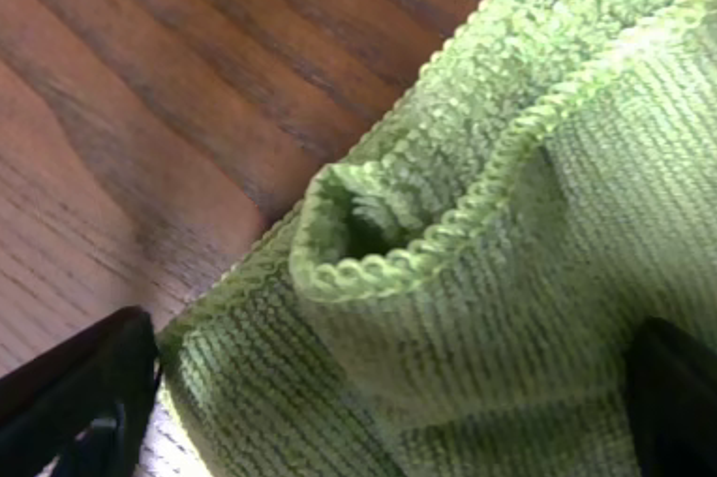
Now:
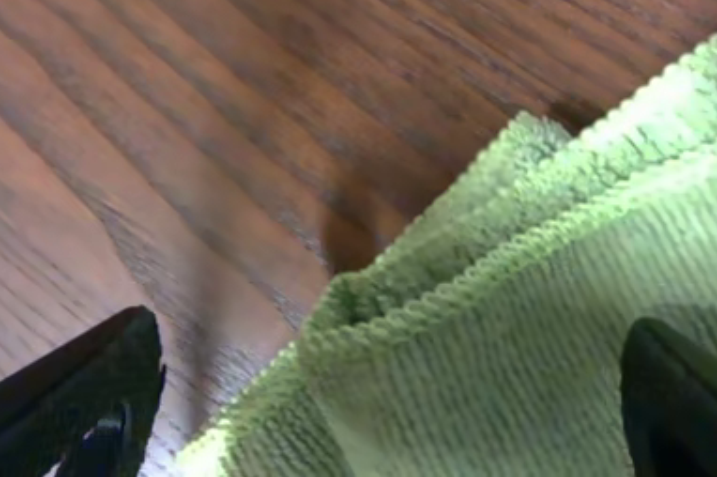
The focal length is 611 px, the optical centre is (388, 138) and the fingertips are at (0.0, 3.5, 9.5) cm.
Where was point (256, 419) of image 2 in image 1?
[221, 307]
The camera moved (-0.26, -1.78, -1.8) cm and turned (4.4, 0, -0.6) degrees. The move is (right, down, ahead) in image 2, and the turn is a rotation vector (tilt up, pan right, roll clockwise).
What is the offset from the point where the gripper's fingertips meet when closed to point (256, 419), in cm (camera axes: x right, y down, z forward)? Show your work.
Match in image 1: (221, 307)
Lens distortion: small
Corrected for the turn = (221, 307) rotated by (-4.4, 0, 0.6) degrees = (215, 357)
Disparity in y = 357 − 419 = -62 px
Pixels from centre = 357 − 138 = 219 px
Depth = (focal length × move down − pixels from centre × move ahead) / disparity = (611 × (-1.78) − 219 × (-1.8)) / (-62) = (-1087.58 − (-394.2)) / (-62) = -693.38 / (-62) = 11.2 cm
Right of the camera = (x − centre x) × depth / focal length = (256 − 388) × 11.2 / 611 = -2.4 cm
Down from the camera = (y − centre y) × depth / focal length = (419 − 138) × 11.2 / 611 = 5.2 cm
From the fingertips = (right, down, depth) − fingertips = (-2.4, 5.2, 11.2) − (0.0, 3.5, 9.5) = (-2.4, 1.7, 1.7) cm
Is that point where the fingertips would close? no
